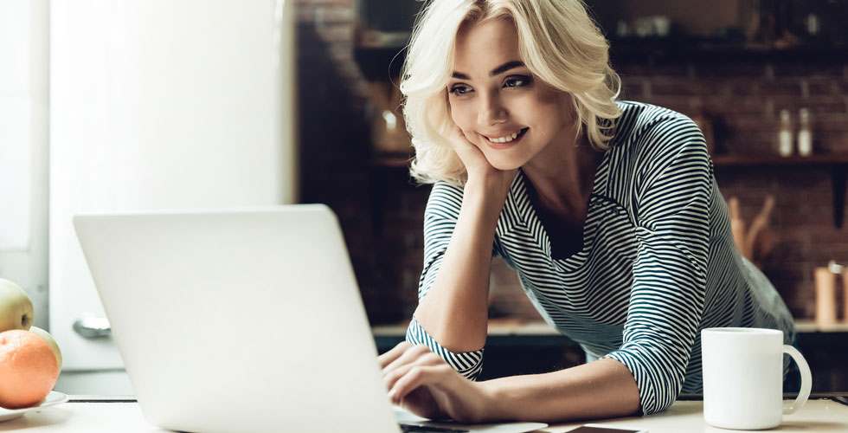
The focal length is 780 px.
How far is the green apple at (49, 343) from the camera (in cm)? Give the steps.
Edge pixels: (31, 326), (61, 369)
Physical size ≈ 6.1 cm
Apparent size = sqrt((61 - 31)^2 + (369 - 326)^2) = 52 px
Distance from the camera = focal length * physical size / apparent size = 780 * 6.1 / 52 = 91.5 cm
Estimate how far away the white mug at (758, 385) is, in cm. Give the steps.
Edge pixels: (702, 379), (811, 379)
Physical size ≈ 10.8 cm
Apparent size = 811 - 702 = 109 px
Distance from the camera = focal length * physical size / apparent size = 780 * 10.8 / 109 = 77.3 cm
